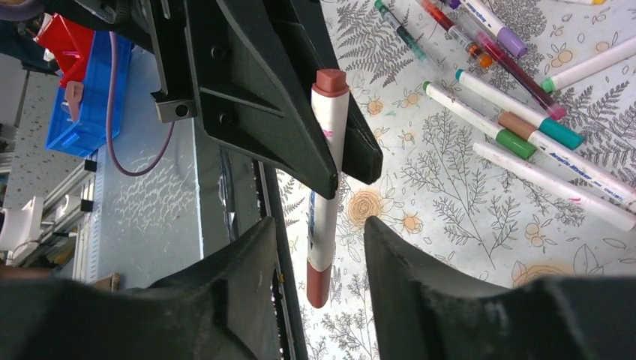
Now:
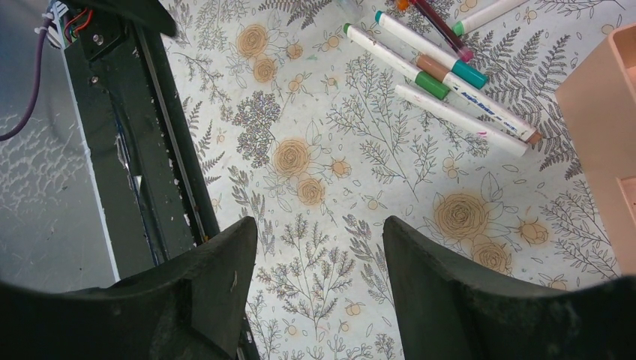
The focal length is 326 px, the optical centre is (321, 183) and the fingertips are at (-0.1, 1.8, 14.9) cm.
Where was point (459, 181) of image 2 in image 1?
[545, 250]
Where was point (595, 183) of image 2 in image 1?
out of view
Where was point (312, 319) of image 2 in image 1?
out of view
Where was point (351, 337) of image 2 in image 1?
out of view
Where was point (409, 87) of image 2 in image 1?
[488, 145]
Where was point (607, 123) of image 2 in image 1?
out of view
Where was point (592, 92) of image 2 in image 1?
out of view
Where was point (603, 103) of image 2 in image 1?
out of view
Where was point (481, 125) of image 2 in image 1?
[573, 190]
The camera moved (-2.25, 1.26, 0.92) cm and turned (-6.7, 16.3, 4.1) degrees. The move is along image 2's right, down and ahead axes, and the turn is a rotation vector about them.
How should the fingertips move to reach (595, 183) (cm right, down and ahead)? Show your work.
Same point in image 1: out of view, so can't triangulate
Estimated depth ≈ 24.2 cm
Right of the camera ≈ 20.7 cm
Down from the camera ≈ 0.0 cm
Offset = (right, down, depth) - fingertips = (20.7, 0.0, 24.2) - (-0.1, 1.8, 14.9) = (20.8, -1.8, 9.3) cm
Between the fingers? no
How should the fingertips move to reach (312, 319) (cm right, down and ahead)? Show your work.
Same point in image 1: out of view, so can't triangulate
Estimated depth ≈ 31.5 cm
Right of the camera ≈ -0.8 cm
Down from the camera ≈ 13.3 cm
Offset = (right, down, depth) - fingertips = (-0.8, 13.3, 31.5) - (-0.1, 1.8, 14.9) = (-0.7, 11.5, 16.6) cm
Between the fingers? no
